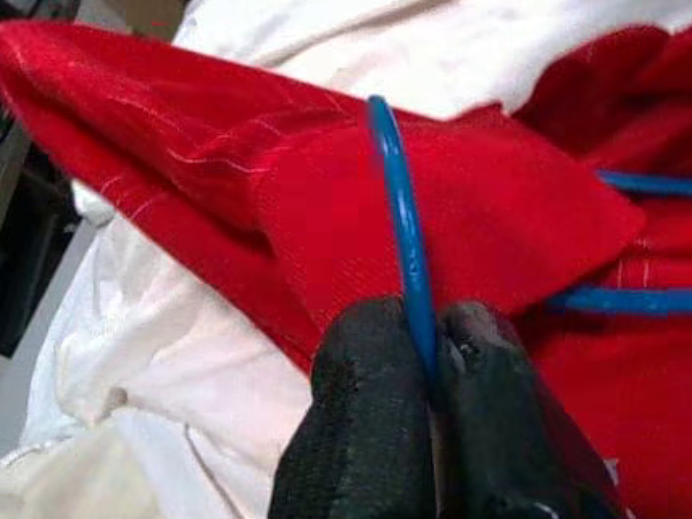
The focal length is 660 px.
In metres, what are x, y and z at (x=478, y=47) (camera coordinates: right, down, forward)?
(0.064, -0.102, 0.319)

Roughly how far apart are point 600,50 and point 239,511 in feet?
0.680

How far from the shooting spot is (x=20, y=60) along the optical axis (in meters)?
0.197

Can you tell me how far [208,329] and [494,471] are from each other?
11.21 inches

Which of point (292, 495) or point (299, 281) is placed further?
point (299, 281)

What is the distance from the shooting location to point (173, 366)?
1.059 feet

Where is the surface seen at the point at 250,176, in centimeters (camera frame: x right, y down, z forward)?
(-2.1, -1.8, 14.7)

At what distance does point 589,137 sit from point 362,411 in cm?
20.0

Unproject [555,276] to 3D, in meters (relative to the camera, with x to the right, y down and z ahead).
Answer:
(0.044, 0.004, 0.138)

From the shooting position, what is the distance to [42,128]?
203 millimetres

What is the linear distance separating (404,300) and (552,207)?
0.243 feet

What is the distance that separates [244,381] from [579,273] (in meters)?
0.173

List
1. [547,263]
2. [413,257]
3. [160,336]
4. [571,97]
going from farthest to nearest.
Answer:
[160,336], [571,97], [547,263], [413,257]

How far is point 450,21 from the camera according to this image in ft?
1.145

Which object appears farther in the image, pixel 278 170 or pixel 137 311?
pixel 137 311

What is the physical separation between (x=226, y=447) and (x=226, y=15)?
545 millimetres

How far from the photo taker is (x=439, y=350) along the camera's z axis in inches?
3.20

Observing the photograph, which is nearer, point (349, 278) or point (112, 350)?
point (349, 278)

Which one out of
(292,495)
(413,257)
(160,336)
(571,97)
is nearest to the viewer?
(292,495)

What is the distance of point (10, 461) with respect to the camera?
369 millimetres

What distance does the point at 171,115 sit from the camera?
0.167m

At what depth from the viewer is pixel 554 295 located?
148 mm

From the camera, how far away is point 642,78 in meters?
0.222
